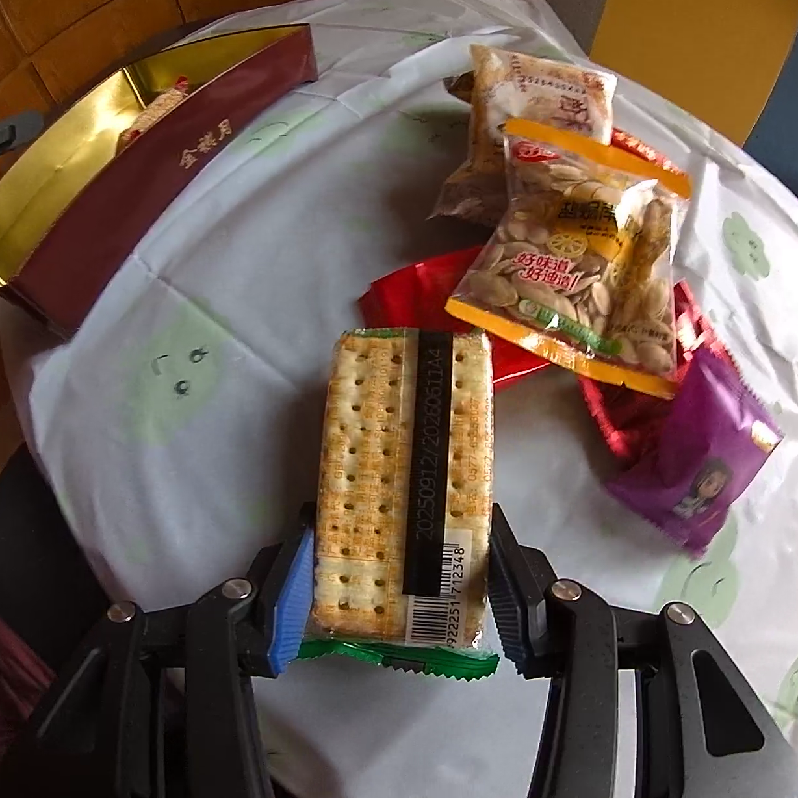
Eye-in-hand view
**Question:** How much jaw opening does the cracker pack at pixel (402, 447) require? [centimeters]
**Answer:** ~4.6 cm.

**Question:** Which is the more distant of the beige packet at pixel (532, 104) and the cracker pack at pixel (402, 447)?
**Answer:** The beige packet.

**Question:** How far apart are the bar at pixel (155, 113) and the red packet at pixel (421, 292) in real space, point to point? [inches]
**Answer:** ~10.4 in.

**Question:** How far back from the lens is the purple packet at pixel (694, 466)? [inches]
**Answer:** ~3.9 in.

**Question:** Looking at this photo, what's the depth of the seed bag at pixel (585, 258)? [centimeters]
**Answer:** ~11.4 cm.

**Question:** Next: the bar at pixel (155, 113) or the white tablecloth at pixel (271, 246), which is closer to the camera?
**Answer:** The white tablecloth.

